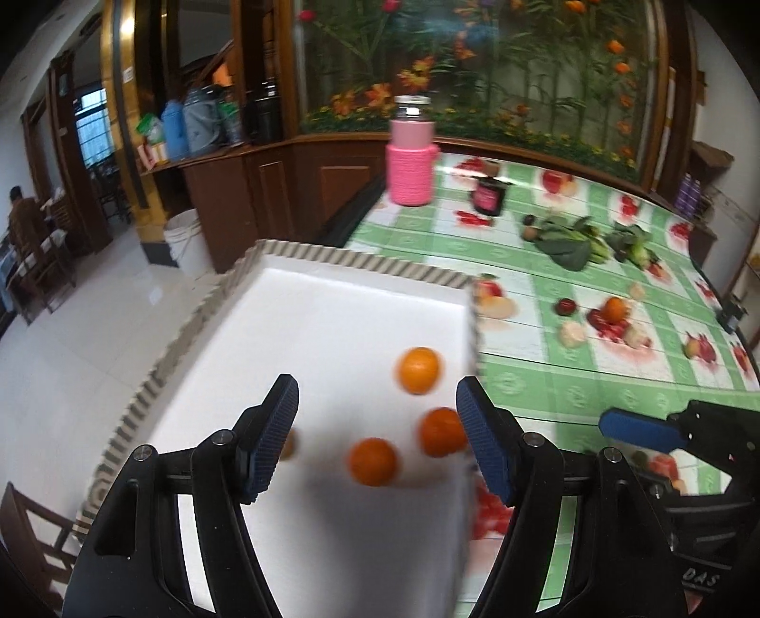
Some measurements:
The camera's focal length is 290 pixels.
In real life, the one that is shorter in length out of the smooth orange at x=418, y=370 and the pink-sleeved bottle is the smooth orange.
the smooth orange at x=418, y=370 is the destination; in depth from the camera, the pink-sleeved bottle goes closer
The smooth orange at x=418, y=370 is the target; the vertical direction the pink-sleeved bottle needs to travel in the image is down.
